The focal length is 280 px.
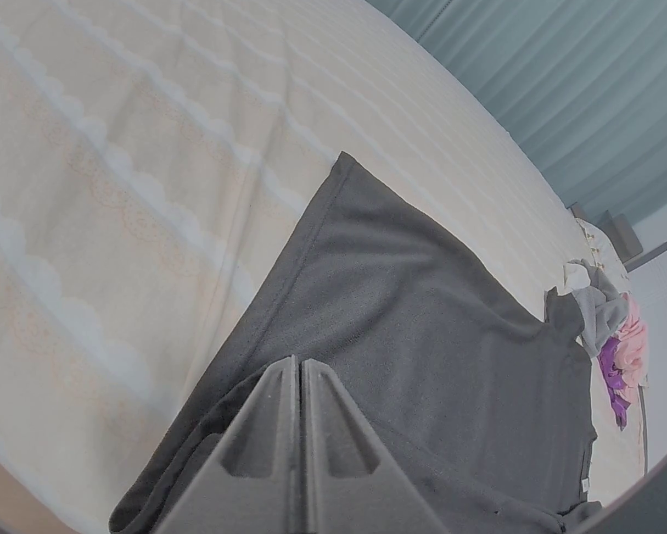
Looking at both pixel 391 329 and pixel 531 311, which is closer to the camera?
pixel 391 329

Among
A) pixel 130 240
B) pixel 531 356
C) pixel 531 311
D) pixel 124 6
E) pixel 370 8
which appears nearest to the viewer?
pixel 130 240

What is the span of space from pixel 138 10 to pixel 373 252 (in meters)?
0.351

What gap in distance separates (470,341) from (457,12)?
154.9 cm

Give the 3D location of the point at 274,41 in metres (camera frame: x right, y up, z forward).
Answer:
(-0.072, 0.291, 0.294)

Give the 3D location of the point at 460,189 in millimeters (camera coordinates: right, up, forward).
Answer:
(189, 109, 397)

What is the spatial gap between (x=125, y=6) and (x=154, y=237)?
28.8 cm

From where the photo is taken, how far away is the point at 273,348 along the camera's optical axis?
0.496 feet

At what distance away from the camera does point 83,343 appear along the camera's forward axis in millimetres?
101

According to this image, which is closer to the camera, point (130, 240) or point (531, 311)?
point (130, 240)

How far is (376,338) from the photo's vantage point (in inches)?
7.56

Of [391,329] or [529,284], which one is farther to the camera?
[529,284]

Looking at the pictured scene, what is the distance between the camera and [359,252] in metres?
0.214

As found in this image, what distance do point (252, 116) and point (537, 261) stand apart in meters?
0.543

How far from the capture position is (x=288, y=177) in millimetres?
211

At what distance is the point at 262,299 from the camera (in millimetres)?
161

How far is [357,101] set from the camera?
0.332 meters

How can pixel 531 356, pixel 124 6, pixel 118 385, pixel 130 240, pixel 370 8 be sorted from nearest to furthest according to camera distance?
pixel 118 385, pixel 130 240, pixel 124 6, pixel 531 356, pixel 370 8

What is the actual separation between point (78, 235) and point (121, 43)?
0.194m

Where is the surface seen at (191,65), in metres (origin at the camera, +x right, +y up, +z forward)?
(-0.126, 0.179, 0.197)

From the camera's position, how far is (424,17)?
1069 millimetres

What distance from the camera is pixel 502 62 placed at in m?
1.090

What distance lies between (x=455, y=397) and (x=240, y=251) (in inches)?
7.72
